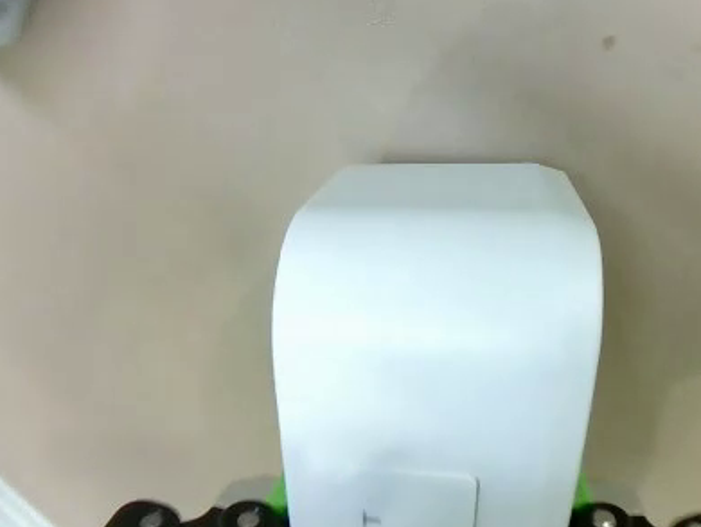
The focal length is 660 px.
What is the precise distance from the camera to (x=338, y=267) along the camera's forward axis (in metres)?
0.09

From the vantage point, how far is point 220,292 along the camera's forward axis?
6.81 inches

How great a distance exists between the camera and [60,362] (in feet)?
0.66

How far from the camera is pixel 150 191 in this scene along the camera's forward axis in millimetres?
170

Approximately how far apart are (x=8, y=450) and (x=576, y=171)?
0.22 m

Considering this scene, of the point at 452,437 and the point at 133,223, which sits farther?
the point at 133,223

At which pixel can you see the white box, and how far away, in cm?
(441, 339), 8.1 cm

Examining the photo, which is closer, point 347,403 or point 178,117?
point 347,403

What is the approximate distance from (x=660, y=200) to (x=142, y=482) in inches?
7.06

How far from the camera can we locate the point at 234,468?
0.19 meters

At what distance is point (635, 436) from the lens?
0.495 ft

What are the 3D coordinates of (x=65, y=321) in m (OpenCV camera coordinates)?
(-0.090, 0.018, 0.193)

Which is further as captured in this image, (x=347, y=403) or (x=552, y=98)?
(x=552, y=98)

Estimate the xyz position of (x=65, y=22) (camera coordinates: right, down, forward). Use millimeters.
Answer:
(-79, -65, 161)

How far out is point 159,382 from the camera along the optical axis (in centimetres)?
19.0

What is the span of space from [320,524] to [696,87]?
0.11 m

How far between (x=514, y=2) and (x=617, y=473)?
11.9cm

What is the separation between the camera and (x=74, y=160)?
0.569 feet
